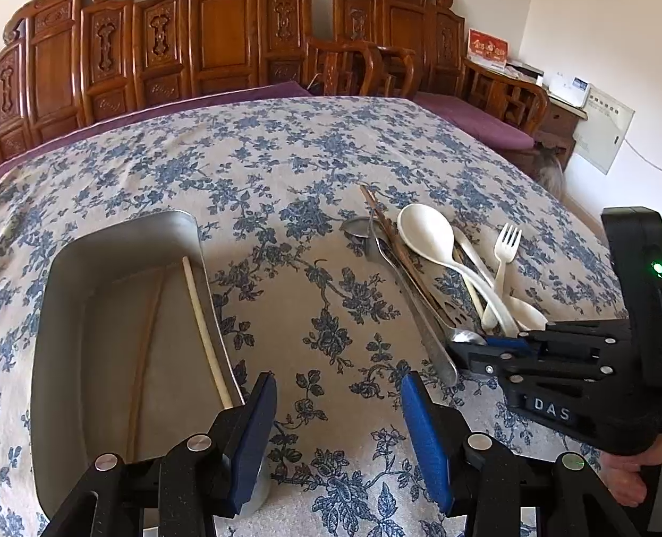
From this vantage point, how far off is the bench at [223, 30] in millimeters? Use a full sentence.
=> The camera sees the bench at [223, 30] at a depth of 954 mm.
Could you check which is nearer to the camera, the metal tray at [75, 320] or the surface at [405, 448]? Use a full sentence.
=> Of the metal tray at [75, 320] and the surface at [405, 448], the camera is closer to the surface at [405, 448].
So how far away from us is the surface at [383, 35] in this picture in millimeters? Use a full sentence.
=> The distance between the lens and the surface at [383, 35] is 1171 mm.
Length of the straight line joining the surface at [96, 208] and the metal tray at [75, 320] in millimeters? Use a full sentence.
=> The straight-line distance between the surface at [96, 208] and the metal tray at [75, 320] is 179 mm.
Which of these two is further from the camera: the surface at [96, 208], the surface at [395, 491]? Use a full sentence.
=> When the surface at [96, 208] and the surface at [395, 491] are compared by camera distance, the farther is the surface at [96, 208].
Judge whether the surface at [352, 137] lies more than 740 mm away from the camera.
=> no
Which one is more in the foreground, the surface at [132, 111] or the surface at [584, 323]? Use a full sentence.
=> Between the surface at [132, 111] and the surface at [584, 323], the one more in the foreground is the surface at [584, 323].
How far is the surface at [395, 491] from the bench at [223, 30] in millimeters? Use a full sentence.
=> Measured in 3D, the distance from the surface at [395, 491] to the bench at [223, 30] is 1390 mm.
